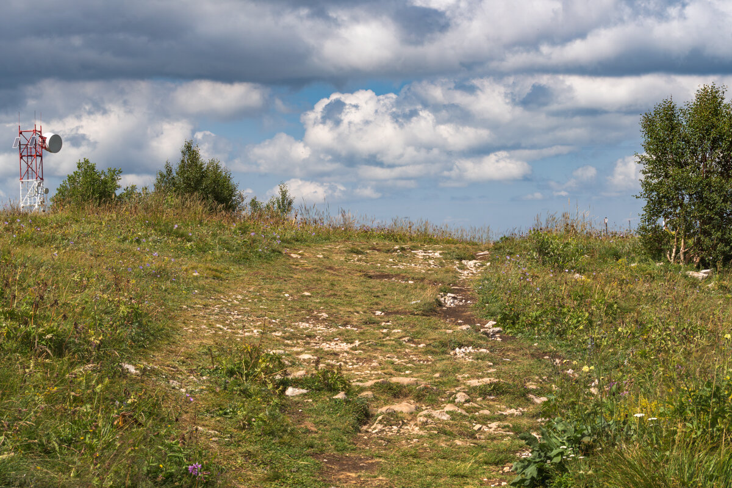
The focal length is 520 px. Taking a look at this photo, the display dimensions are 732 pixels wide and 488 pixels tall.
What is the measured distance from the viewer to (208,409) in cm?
466

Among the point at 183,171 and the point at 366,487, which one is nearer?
the point at 366,487

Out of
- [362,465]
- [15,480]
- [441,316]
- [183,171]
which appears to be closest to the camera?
[15,480]

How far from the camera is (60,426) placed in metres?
3.49

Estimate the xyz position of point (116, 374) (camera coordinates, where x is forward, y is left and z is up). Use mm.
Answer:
(4742, 2286, -1200)

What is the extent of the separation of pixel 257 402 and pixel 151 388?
95 cm

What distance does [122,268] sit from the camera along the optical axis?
28.2 ft

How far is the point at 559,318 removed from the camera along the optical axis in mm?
7891

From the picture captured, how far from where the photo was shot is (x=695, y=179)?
12367 mm

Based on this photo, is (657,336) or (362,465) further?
(657,336)

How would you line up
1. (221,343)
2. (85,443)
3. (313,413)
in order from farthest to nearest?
(221,343)
(313,413)
(85,443)

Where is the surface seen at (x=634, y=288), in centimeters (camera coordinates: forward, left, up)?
(944, -489, -82)

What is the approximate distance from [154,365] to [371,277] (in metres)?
7.03

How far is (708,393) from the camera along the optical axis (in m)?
3.62

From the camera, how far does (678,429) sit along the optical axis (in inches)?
132

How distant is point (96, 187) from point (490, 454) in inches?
1287

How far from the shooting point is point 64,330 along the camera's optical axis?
5062mm

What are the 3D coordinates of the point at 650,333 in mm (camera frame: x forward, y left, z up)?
(6777, -3731, -1180)

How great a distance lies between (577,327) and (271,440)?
5020 mm

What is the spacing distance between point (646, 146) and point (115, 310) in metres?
12.9

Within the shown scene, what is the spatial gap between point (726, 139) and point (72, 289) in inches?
554

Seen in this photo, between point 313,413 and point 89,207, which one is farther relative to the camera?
point 89,207

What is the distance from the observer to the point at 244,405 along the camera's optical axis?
4.75 metres
